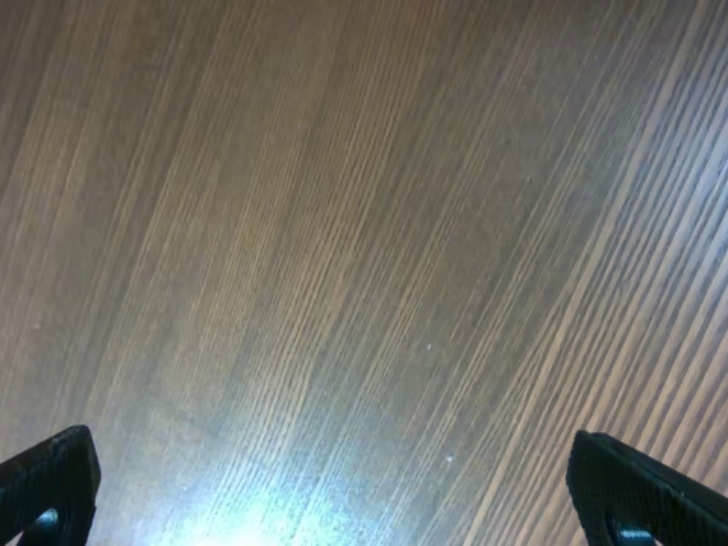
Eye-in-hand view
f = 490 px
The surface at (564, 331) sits 27.3 centimeters from the camera.
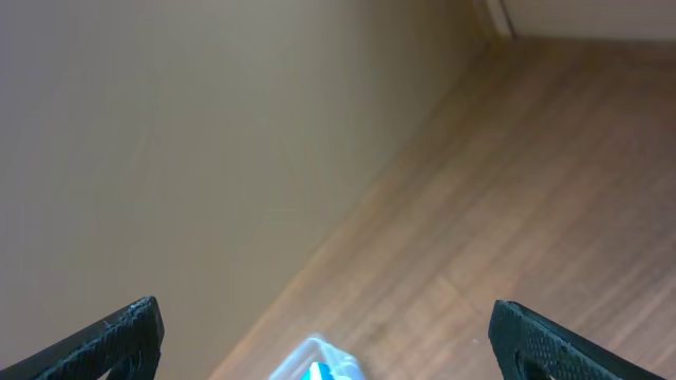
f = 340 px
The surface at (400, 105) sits 72.5 centimeters from the camera.
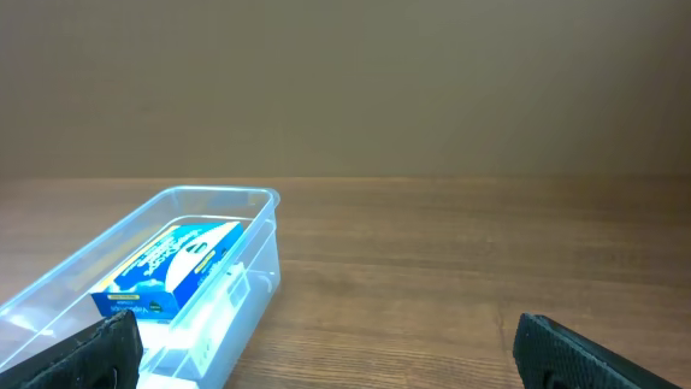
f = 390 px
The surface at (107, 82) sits 61.7 centimeters from the camera.
